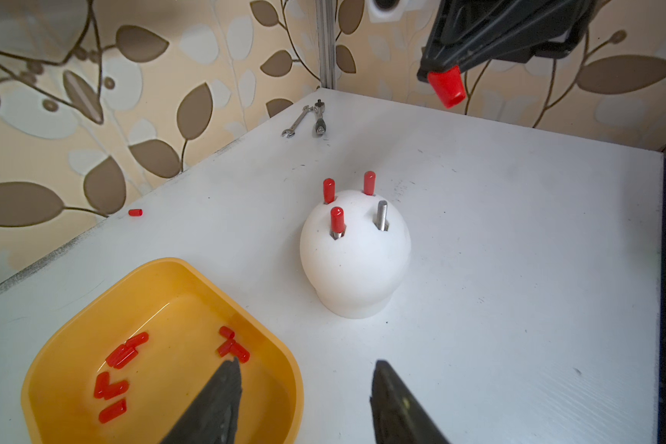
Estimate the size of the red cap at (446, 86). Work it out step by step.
Physical span ≈ 1.7 cm
Opposite edges: (442, 73), (452, 106)
Span in pixels = √((452 - 442)² + (106 - 73)²) = 34 px
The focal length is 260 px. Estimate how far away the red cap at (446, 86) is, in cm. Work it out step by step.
Distance from the camera = focal length × physical span / span in pixels = 260 × 1.7 / 34 = 13.0 cm
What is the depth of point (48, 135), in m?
0.40
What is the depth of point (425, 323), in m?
0.28
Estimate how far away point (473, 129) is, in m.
0.52
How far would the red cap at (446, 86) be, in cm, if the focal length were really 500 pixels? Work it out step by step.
Distance from the camera = focal length × physical span / span in pixels = 500 × 1.7 / 34 = 25.0 cm
